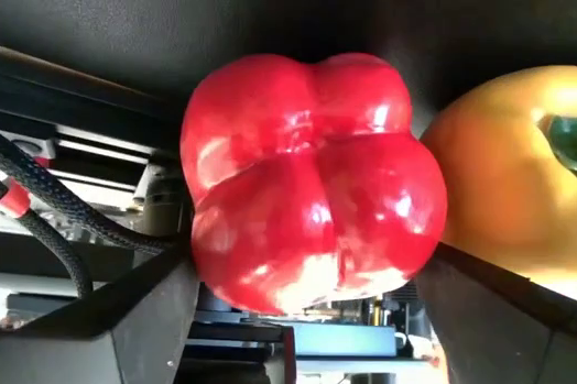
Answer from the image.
With only rightward moves allowed in the camera's view, which of the yellow pepper located at [522, 142] or the bright red bell pepper located at [314, 179] should be moved to close the gap between them?
the bright red bell pepper
In a 1x2 grid whose cells are indexed by increasing x, which cell contains the yellow pepper located at [522, 142], column 1 or column 0?
column 1
